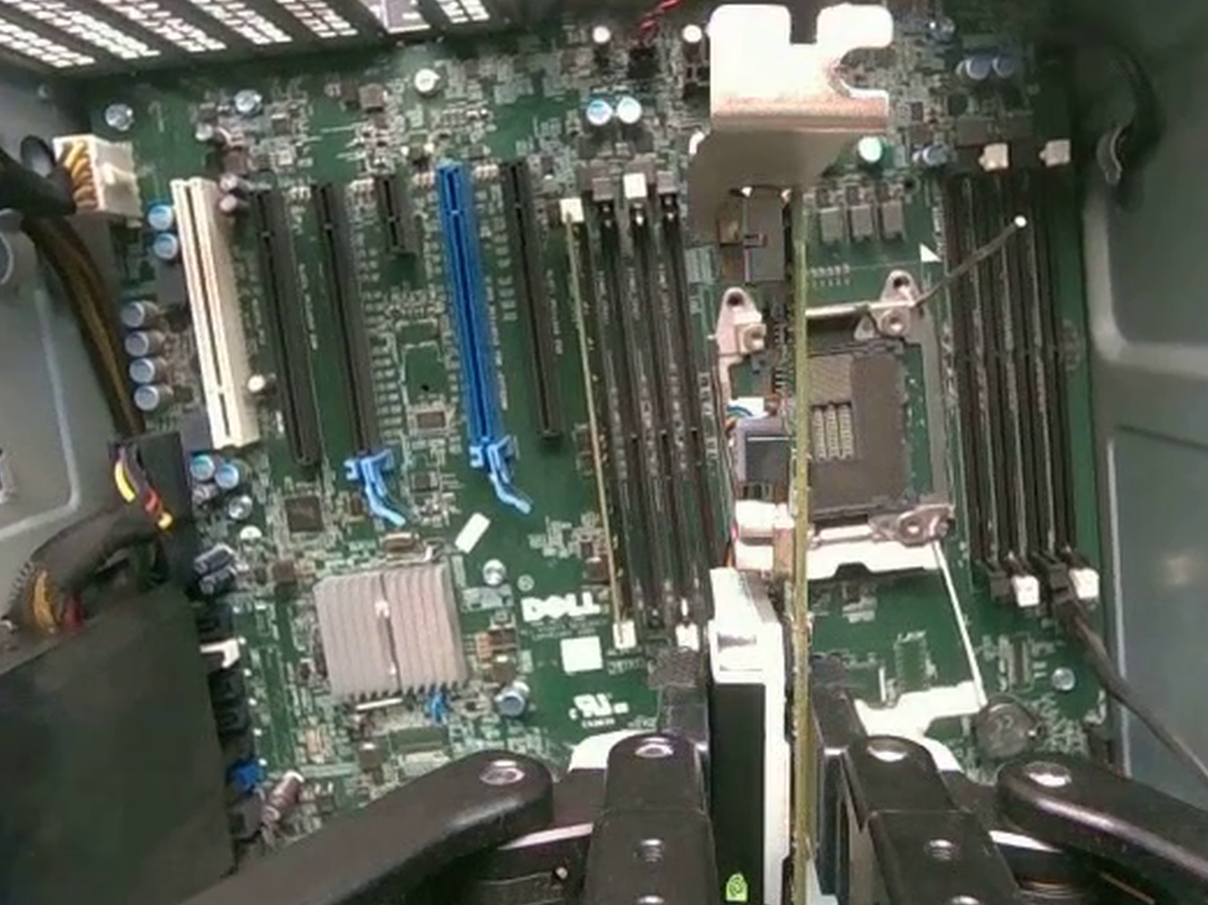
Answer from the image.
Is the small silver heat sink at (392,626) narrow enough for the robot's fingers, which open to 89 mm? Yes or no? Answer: yes
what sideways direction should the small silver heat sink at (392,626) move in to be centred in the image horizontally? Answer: right
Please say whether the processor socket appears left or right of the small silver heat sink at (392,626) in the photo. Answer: right
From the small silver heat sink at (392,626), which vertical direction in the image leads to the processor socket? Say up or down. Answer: up
